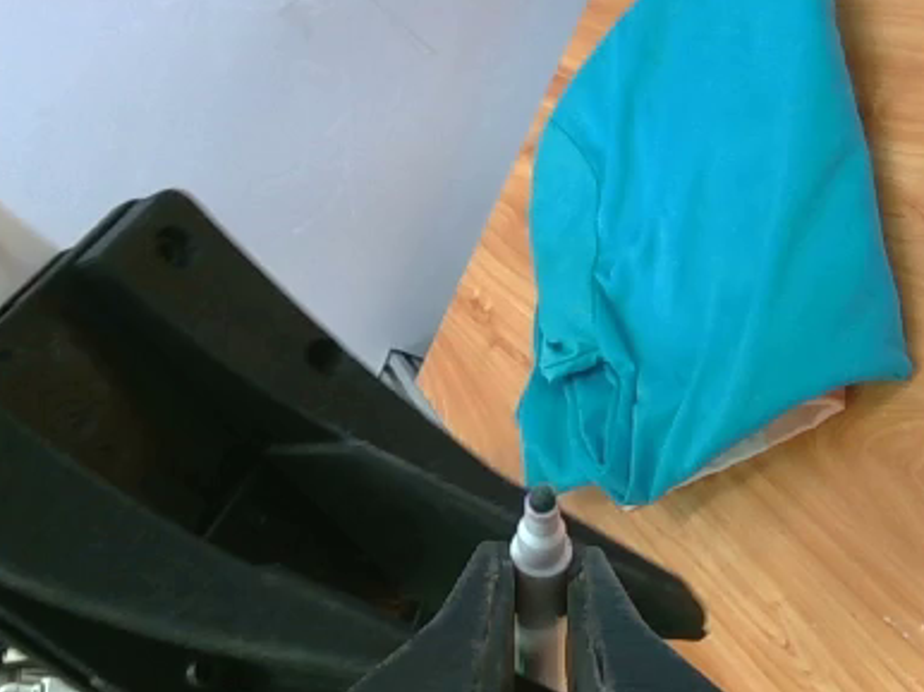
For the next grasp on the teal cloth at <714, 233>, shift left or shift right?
right
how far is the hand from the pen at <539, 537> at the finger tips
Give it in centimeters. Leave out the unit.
1.8
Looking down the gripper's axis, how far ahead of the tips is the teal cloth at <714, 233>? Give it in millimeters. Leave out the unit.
286
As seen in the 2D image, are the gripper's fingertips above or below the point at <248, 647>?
above
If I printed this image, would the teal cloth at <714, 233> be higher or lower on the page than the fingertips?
higher
